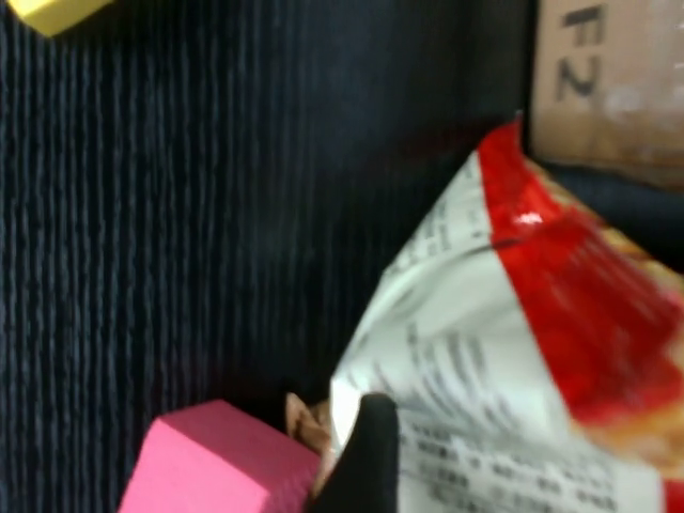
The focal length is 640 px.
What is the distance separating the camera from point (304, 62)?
0.613 ft

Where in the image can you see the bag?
(502, 353)

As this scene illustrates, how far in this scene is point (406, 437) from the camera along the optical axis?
4.88 inches

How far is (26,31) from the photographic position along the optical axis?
16.6 cm

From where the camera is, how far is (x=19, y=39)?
167mm
